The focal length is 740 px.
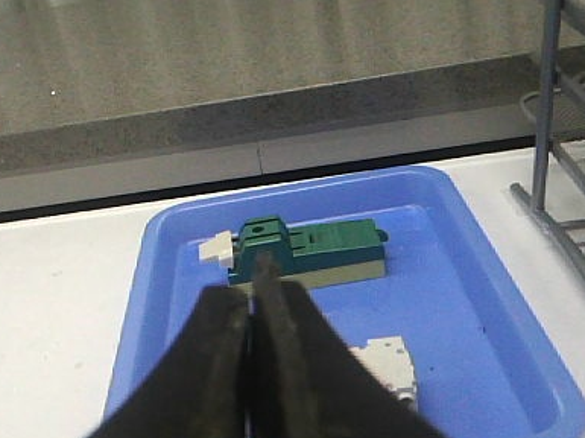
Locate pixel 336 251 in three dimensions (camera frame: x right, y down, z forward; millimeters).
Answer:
(32, 24, 555)

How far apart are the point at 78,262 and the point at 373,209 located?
26.6 centimetres

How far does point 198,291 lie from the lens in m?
0.588

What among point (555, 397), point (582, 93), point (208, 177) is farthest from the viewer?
point (208, 177)

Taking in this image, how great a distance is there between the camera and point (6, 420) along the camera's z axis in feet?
1.626

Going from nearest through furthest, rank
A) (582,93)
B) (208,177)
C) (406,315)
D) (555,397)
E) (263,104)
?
(555,397)
(582,93)
(406,315)
(263,104)
(208,177)

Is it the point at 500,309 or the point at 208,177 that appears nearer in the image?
the point at 500,309

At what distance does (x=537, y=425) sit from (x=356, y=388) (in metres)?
0.364

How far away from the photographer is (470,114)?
70.6 centimetres

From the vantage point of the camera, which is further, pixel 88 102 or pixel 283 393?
pixel 88 102

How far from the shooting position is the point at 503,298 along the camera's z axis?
0.480 m

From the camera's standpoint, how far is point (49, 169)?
72.6 centimetres

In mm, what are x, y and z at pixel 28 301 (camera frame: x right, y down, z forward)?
(-220, 69, 616)

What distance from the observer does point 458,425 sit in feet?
1.420

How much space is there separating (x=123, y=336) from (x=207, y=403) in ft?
1.449

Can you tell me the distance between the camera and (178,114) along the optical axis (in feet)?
2.283

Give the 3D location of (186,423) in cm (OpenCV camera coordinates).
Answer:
(-1.1, 2.1, 7.9)

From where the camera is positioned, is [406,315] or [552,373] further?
[406,315]

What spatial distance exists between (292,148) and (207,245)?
18.9 centimetres

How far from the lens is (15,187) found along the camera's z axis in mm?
738

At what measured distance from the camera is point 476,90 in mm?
690

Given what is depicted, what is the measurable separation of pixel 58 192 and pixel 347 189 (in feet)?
0.980

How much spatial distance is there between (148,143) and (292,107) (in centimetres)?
14.5
